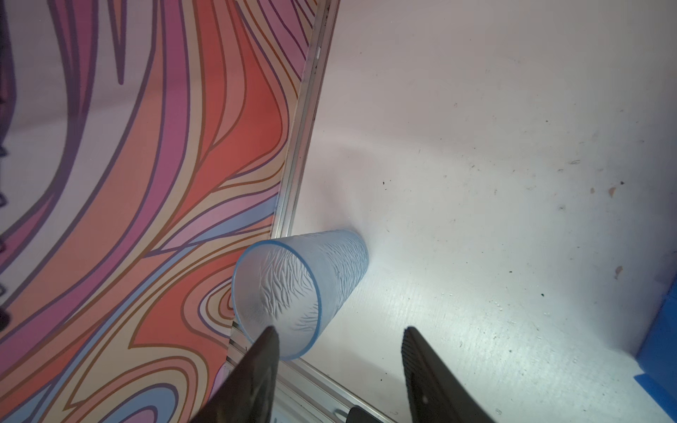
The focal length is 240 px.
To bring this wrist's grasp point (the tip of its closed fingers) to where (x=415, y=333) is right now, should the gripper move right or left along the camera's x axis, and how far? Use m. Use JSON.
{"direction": "right", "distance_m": 0.028}

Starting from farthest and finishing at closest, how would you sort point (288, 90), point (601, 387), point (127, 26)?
point (288, 90) > point (601, 387) > point (127, 26)

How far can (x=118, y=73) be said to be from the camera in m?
0.185

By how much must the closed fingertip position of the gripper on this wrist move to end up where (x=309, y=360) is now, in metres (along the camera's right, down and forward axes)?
(-0.042, 0.148, 0.234)

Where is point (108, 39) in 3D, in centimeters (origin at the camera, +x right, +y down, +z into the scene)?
(-17.3, -11.7, 17.5)

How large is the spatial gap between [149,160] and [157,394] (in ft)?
0.886

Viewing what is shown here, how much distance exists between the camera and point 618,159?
0.649 ft

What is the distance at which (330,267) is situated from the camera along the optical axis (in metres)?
0.189

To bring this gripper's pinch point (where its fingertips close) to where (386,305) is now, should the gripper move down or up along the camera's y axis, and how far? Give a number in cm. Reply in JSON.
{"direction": "down", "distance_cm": 5.8}

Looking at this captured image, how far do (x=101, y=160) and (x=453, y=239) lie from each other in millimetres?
324

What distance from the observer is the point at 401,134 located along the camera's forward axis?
10.55 inches

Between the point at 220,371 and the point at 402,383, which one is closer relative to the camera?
the point at 402,383

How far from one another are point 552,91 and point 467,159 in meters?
0.086

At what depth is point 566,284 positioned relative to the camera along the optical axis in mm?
214

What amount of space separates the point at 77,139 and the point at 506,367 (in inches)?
16.29

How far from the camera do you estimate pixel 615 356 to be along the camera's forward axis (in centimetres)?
20.3

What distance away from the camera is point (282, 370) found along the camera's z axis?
13.54 inches

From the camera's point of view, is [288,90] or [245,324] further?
[288,90]

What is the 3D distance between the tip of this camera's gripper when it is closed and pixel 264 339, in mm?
29

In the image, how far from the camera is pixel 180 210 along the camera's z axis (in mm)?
258

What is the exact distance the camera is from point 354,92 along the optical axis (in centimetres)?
28.9

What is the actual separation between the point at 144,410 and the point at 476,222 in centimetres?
42.7

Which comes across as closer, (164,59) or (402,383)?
(164,59)

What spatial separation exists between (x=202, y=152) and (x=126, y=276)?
136 mm

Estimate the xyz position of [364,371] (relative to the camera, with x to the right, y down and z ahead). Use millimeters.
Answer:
(30, 192, 296)

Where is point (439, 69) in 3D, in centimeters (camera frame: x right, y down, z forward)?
(10.4, -13.7, 25.1)

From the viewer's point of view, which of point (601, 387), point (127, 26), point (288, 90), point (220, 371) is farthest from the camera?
point (220, 371)
